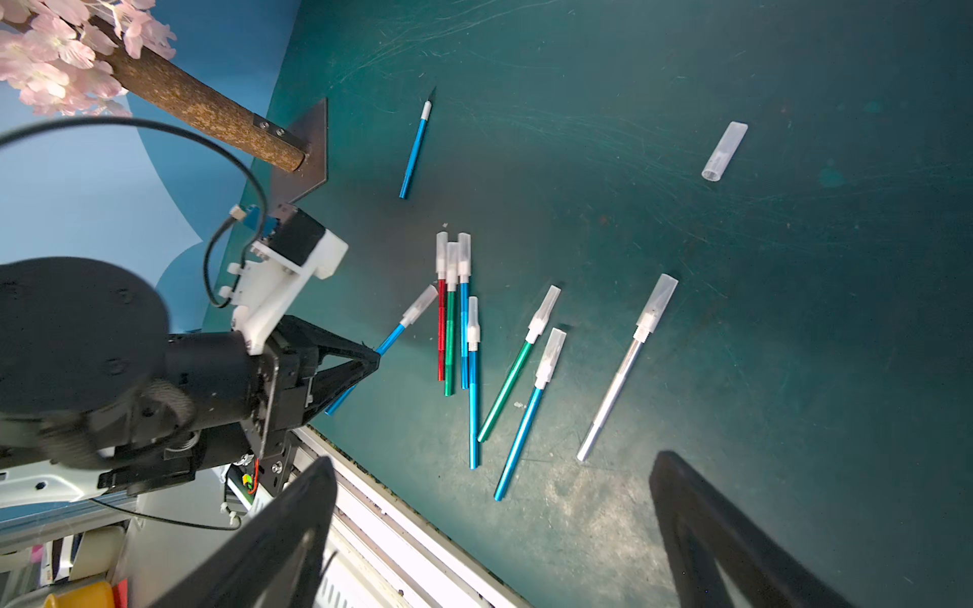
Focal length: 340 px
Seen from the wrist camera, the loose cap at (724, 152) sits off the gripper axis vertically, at 0.06 m up.
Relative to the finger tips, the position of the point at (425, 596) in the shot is lower.
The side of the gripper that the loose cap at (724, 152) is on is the right.
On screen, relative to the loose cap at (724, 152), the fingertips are lower.
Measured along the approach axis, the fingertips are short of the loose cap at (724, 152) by 0.20 m.
